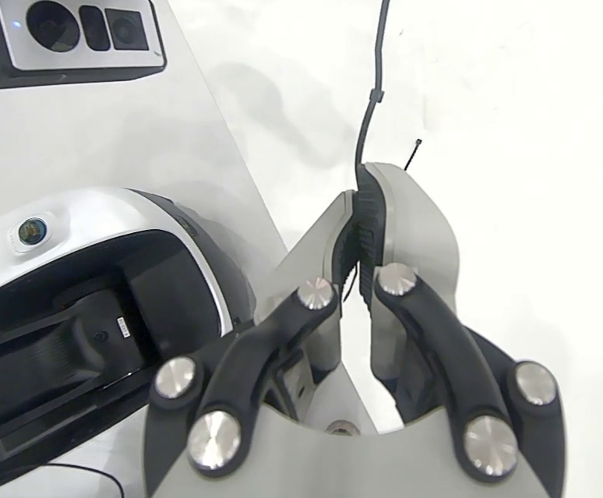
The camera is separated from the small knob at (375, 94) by 33.3cm.
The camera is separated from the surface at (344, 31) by 34.2cm.
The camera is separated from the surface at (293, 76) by 34.7cm.
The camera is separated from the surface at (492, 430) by 5.9cm.
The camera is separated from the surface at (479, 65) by 32.6cm.
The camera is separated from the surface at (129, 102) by 108.8cm.
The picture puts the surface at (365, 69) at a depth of 33.9cm.
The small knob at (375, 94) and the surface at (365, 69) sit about 3.0cm from each other.
